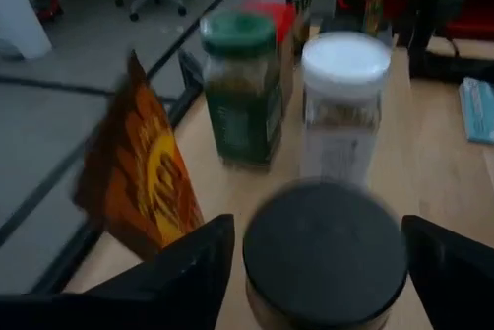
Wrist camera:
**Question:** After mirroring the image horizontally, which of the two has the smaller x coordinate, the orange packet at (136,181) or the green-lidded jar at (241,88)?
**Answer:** The green-lidded jar

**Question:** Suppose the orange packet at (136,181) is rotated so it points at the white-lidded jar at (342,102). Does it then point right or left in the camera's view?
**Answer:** Right

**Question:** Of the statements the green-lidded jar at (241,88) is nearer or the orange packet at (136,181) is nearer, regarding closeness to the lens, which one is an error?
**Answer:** The green-lidded jar is nearer

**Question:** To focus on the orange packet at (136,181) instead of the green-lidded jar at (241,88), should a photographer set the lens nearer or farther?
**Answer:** Nearer

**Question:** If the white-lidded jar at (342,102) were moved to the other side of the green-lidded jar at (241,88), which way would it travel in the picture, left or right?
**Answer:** Left

